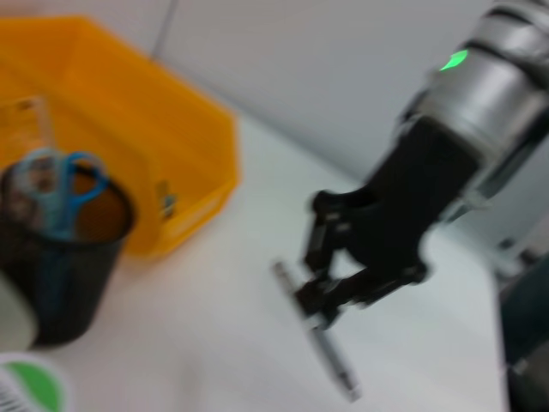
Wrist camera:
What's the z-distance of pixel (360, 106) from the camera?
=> 789 mm
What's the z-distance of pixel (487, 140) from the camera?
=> 300 mm
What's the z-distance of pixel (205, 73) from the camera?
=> 824 mm
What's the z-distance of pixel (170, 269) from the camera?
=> 488 mm
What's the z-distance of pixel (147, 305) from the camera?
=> 440 mm
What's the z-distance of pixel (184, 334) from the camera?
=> 433 mm
